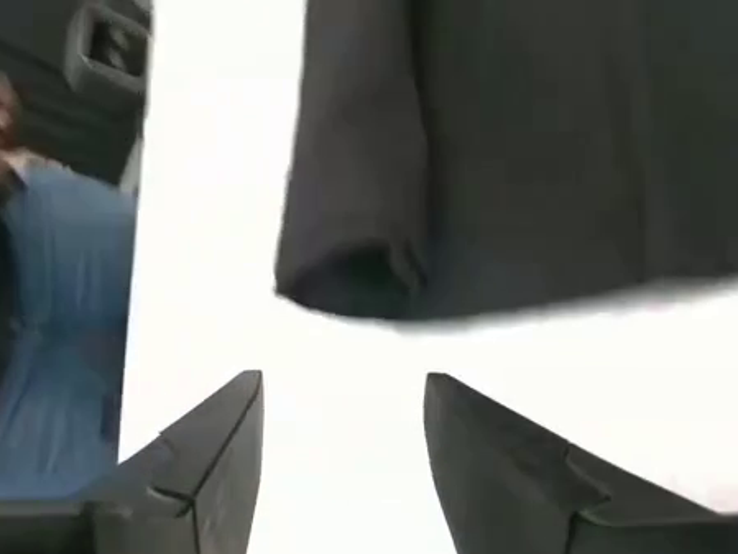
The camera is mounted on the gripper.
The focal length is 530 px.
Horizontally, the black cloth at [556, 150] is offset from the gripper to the right.
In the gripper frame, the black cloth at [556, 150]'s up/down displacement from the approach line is 0.04 m up.
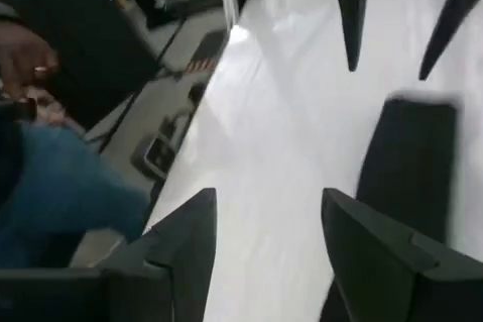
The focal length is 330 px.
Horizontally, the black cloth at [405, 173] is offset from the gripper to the right.
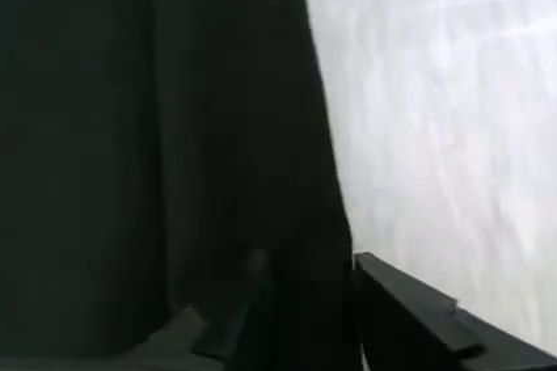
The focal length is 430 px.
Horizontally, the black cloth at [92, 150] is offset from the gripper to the left.
